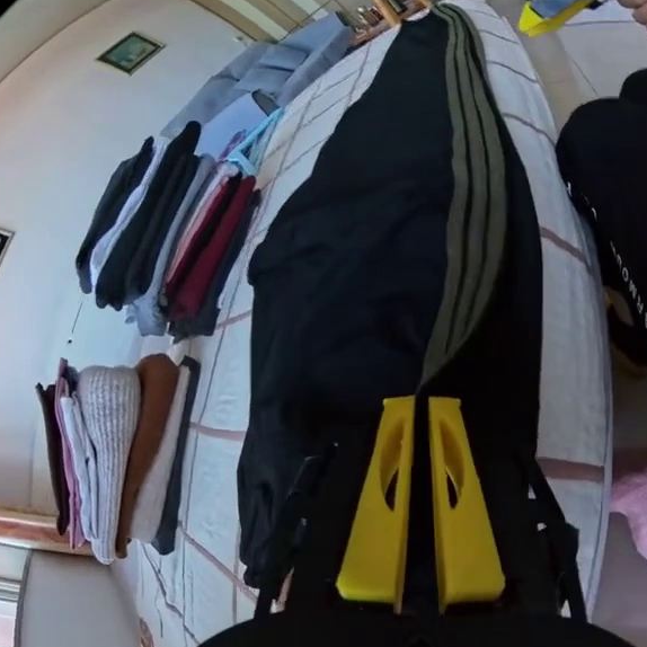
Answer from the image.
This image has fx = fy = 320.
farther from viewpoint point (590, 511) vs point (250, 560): Point (250, 560)
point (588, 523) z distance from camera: 16.5 centimeters
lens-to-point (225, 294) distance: 77.8 centimeters
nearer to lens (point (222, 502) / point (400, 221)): Point (400, 221)
